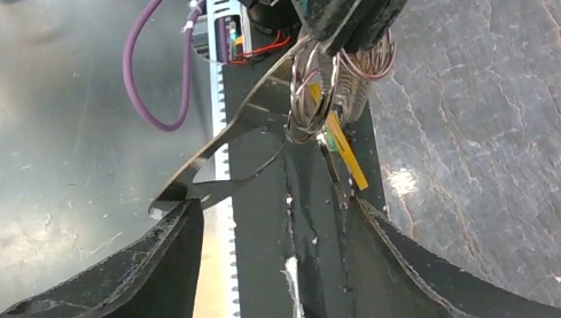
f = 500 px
- How far back from the lens is pixel (256, 26), in centimetres?
- In camera coordinates, pixel (256, 26) has a depth of 50.1 cm.
- So how far is pixel (88, 196) from pixel (164, 57), in centimetres?
- The estimated distance from pixel (164, 57) to pixel (88, 196) is 16.6 cm.
- Estimate how far from the lens pixel (280, 239) is. Report lengths in centimetres.
- Pixel (280, 239) sits 44.6 cm from the camera.
